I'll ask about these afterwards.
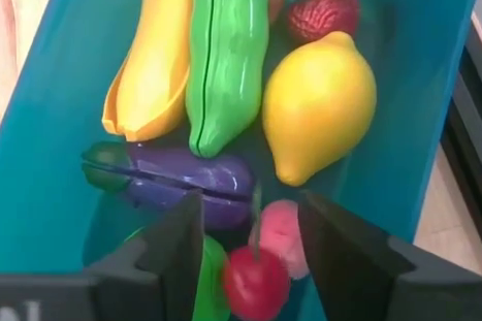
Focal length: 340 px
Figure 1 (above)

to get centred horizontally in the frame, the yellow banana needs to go right.
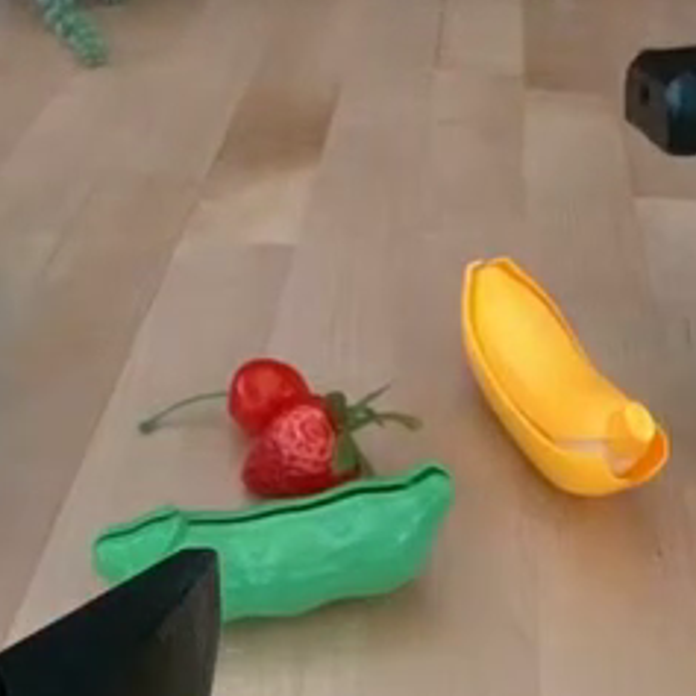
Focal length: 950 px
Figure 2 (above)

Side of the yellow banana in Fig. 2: right.
